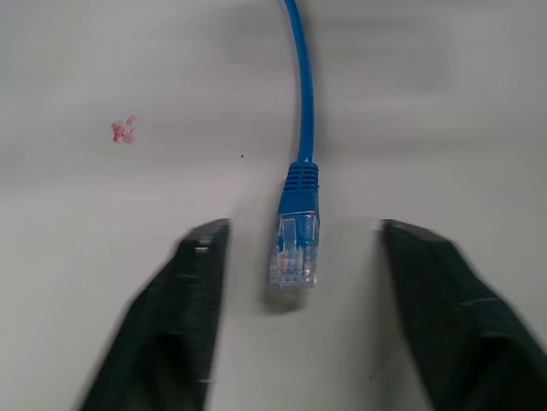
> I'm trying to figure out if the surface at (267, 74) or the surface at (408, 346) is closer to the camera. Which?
The surface at (408, 346).
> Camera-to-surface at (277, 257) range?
3.5 inches.
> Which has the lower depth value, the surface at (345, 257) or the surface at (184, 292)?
The surface at (184, 292).
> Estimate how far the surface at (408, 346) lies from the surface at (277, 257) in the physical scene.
1.6 inches.
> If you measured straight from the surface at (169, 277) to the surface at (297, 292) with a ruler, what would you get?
1.5 inches.
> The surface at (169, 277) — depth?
2.8 inches.
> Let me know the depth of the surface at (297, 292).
3.8 inches.
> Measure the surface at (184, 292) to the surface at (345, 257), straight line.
2.0 inches.
